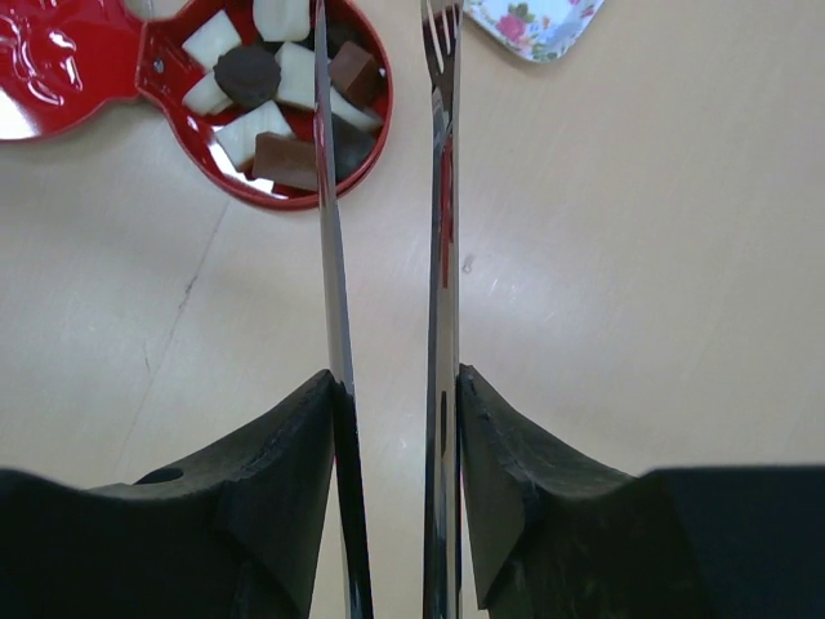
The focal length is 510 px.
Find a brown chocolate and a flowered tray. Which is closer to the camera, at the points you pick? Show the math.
Brown chocolate: pixel (285, 160), depth ≈ 23.9 cm
Flowered tray: pixel (536, 29), depth ≈ 29.0 cm
Depths: 23.9 < 29.0
Closer: brown chocolate
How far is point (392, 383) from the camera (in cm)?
30.7
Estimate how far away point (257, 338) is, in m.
0.290
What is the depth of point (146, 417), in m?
0.285
